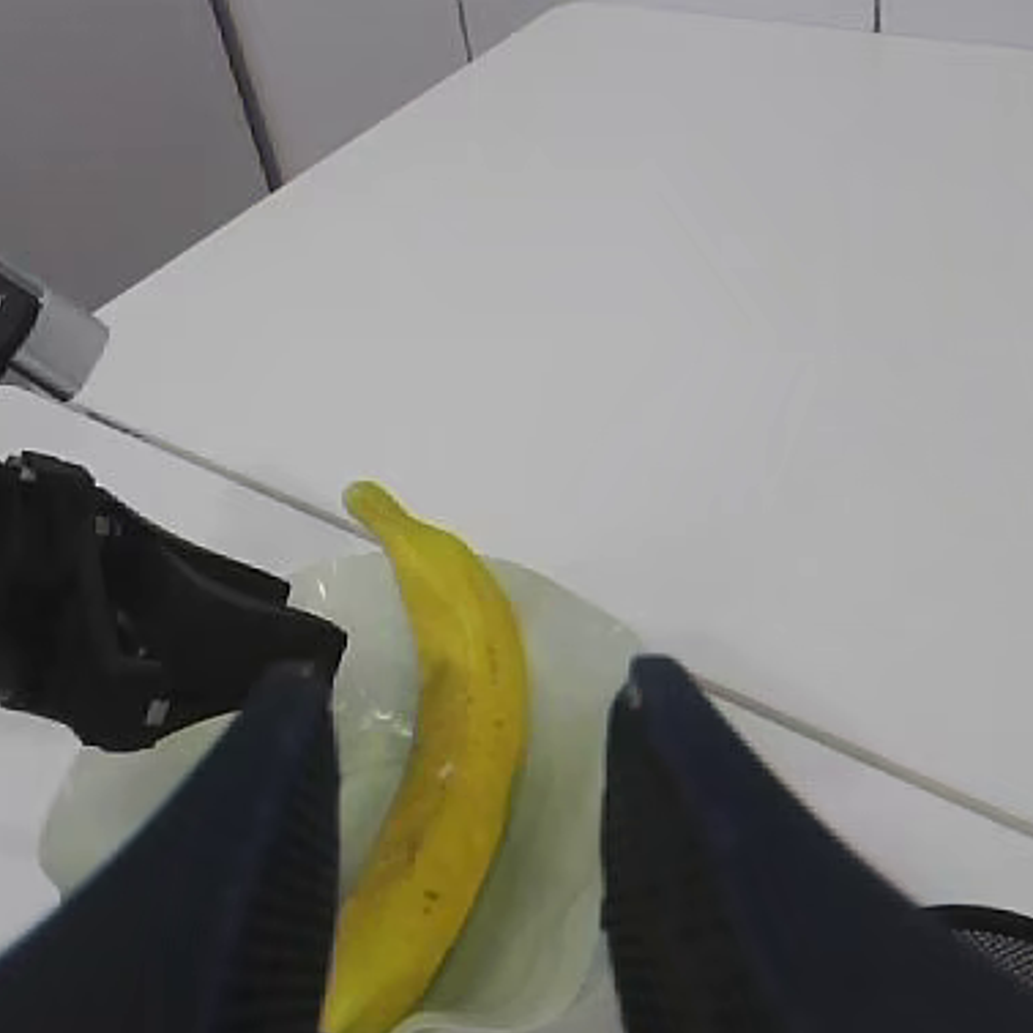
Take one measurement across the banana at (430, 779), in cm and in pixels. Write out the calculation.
Physical size ≈ 17.6 cm
Endpoints: (421, 1004), (441, 529)
Size in pixels = √((441 − 421)² + (1004 − 529)²) = 475 px
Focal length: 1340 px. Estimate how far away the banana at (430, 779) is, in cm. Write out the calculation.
Depth = focal length × physical size ÷ size in pixels = 1340 × 17.6 ÷ 475 = 49.7 cm
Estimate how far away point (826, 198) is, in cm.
82.9
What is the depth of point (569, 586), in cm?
59.9
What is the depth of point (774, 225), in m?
0.81
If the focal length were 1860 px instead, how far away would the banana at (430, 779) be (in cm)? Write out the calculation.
Depth = focal length × physical size ÷ size in pixels = 1860 × 17.6 ÷ 475 = 68.9 cm
